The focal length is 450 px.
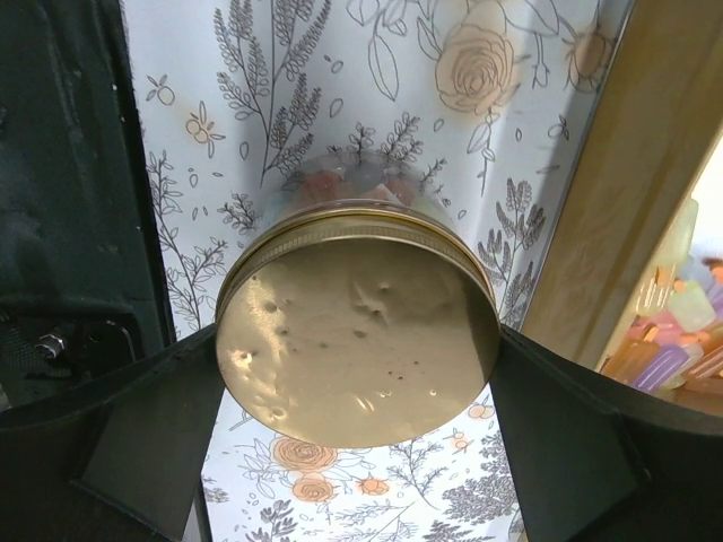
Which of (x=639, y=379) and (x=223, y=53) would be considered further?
(x=639, y=379)

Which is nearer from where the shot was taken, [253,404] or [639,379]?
[253,404]

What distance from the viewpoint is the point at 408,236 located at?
4.36 inches

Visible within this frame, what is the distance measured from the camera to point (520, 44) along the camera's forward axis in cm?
14.4

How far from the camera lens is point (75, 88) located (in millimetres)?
149

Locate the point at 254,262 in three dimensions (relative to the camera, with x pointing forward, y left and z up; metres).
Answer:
(0.116, 0.028, 0.004)

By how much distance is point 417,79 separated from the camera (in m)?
0.149

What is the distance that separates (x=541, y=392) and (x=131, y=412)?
0.088 metres

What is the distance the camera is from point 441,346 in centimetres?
12.4

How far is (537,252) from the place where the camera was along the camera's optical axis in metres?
0.189

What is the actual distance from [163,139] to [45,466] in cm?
12.6

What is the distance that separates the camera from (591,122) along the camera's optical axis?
0.521ft

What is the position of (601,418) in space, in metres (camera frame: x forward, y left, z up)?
(0.077, -0.042, -0.025)

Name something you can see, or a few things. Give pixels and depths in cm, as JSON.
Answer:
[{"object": "round gold lid", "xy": [356, 339], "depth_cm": 12.3}]

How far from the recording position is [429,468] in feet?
0.905

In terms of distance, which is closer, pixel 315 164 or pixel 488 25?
pixel 488 25

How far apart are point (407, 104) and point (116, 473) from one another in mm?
135

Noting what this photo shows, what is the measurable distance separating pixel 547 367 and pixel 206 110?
0.443ft
